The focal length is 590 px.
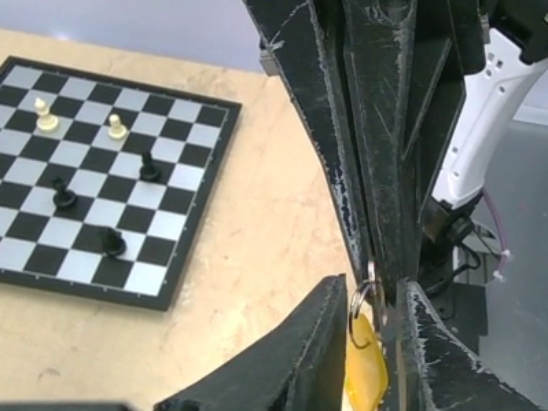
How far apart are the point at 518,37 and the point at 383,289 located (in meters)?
0.382

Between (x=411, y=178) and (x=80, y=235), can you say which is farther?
(x=80, y=235)

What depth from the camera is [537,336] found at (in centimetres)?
66.6

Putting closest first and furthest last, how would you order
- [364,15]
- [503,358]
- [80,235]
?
[364,15]
[503,358]
[80,235]

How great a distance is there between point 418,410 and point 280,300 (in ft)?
2.077

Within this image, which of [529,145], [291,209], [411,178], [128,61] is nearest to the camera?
[411,178]

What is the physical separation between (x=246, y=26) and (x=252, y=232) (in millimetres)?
319

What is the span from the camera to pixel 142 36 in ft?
3.074

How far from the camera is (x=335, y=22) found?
0.146 metres

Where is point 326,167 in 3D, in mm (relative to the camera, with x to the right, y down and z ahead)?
(14, -10, 154)

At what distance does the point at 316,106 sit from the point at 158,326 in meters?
0.567

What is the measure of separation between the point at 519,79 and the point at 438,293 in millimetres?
302

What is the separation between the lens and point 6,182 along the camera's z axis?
761 mm

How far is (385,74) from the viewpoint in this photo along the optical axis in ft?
0.462

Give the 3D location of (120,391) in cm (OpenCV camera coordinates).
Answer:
(-14.9, 18.6, 64.0)

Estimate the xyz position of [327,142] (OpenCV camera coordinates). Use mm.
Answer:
(14, -16, 152)

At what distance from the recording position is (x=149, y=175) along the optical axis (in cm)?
76.9

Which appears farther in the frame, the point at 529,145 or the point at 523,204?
the point at 529,145

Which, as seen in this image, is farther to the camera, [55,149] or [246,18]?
[246,18]

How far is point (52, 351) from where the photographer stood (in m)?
0.664

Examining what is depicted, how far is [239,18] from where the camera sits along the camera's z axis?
2.848 feet

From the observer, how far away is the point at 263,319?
0.684m

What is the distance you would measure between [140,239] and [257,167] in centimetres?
18.0
